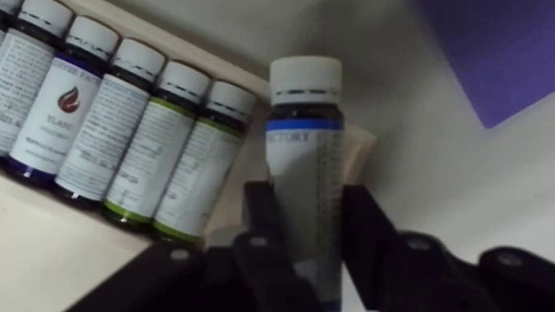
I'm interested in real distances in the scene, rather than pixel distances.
* **Euclidean distance the spot at pixel [260, 237] to the spot at pixel [152, 102]:** 14.2cm
* **depth reading for the spot at pixel [302, 193]:** 17.1cm
* **d(the spot at pixel [194, 178], the spot at pixel [27, 119]):** 8.1cm
* **the spot at pixel [228, 67] depth from viewpoint:** 25.6cm
* **estimated depth of the spot at pixel [260, 237]:** 12.9cm
* **deeper object, the spot at pixel [185, 270] vs the spot at pixel [152, 102]:** the spot at pixel [152, 102]
* **lens-to-spot at pixel [194, 178] distance:** 25.0cm
* **camera range to the spot at pixel [27, 119]:** 23.8cm
